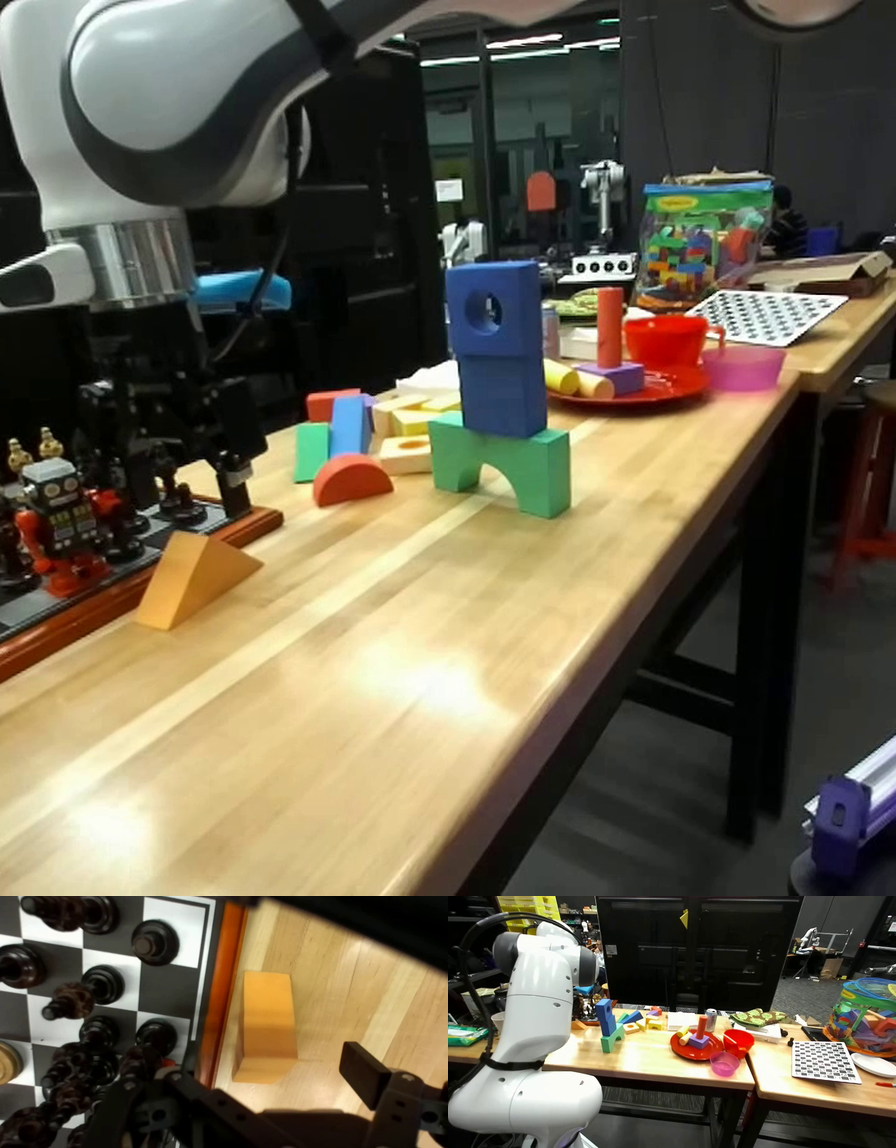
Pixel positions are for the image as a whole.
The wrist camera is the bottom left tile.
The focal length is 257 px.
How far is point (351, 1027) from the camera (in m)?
0.226
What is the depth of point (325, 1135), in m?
0.084
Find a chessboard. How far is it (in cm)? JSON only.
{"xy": [168, 990], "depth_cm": 19.1}
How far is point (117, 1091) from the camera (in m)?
0.101
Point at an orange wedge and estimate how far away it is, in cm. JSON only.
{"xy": [269, 1019], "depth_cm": 18.4}
